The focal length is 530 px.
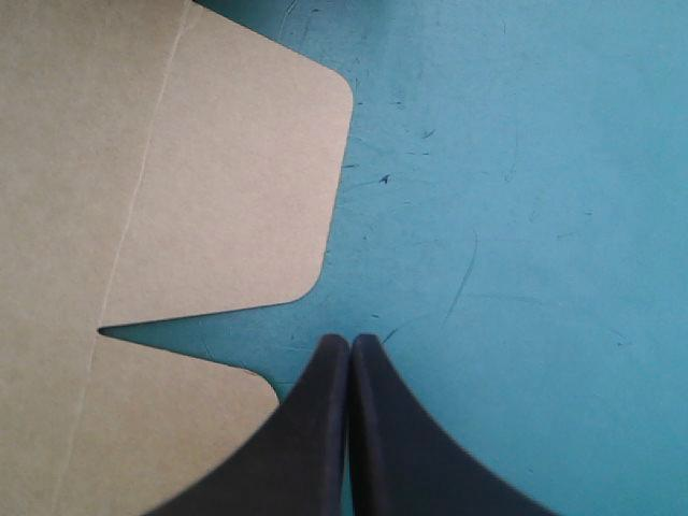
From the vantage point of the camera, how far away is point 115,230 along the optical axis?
266 mm

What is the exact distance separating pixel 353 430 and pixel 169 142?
0.697 feet

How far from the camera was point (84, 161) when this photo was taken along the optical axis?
272mm

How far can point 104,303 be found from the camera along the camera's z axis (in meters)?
0.259

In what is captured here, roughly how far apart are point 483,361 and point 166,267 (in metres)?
0.160

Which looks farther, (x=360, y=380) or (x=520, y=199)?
(x=520, y=199)

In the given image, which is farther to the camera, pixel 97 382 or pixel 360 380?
pixel 97 382

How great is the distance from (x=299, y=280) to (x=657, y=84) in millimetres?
212

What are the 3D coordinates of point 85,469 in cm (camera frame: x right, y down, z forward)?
(-11.7, 10.8, 24.5)

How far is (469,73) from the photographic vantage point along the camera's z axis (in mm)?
282

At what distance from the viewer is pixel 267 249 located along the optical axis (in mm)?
264

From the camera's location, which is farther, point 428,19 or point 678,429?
point 428,19

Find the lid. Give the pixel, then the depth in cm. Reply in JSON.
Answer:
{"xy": [162, 160], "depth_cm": 27.3}

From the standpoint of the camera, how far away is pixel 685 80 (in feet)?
0.920

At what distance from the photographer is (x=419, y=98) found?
279 mm

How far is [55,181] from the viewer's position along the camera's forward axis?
0.270 meters

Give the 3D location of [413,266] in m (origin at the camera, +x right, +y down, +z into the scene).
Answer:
(0.035, 0.016, 0.263)

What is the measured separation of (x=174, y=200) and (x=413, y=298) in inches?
5.08
